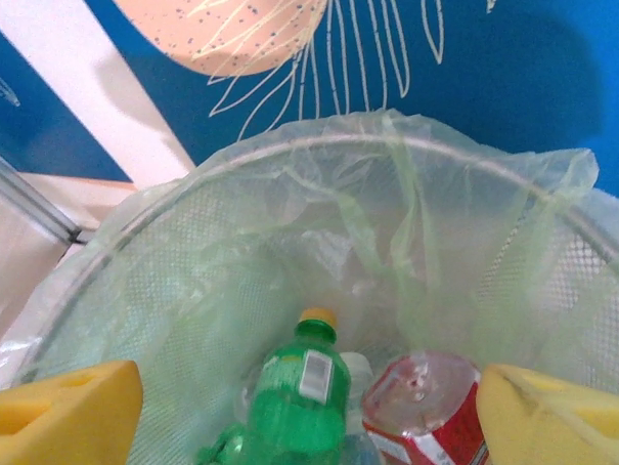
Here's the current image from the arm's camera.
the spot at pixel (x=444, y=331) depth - 28 centimeters
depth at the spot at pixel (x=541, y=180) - 16 centimeters
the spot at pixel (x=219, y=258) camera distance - 26 centimeters
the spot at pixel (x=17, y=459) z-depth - 6 centimeters
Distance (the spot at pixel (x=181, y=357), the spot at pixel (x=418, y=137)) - 19 centimeters
